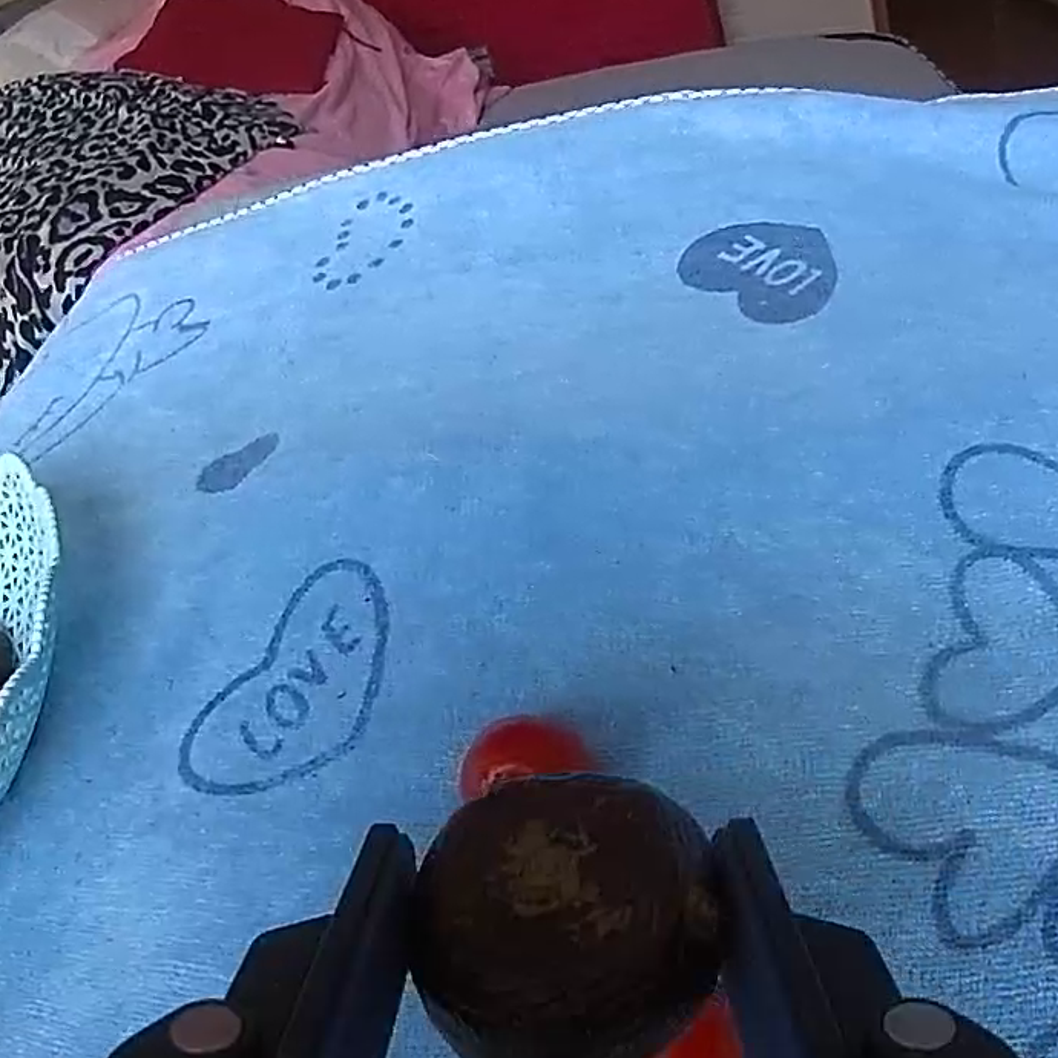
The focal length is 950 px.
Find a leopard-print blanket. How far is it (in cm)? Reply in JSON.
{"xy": [3, 207], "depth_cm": 106.9}
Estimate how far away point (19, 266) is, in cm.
98.0
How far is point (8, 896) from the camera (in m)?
0.23
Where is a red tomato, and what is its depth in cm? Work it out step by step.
Position in the image: (523, 747)
Endpoints: (460, 765), (578, 737)
Size in the image = √((578 − 460)² + (765 − 737)²) = 121 px
Actual size ≈ 2.6 cm
Distance from the camera = focal length × actual size / size in the image = 950 × 2.6 / 121 = 20.4 cm
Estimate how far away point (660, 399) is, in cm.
30.6
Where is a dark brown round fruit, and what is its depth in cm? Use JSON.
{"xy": [566, 920], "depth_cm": 10.5}
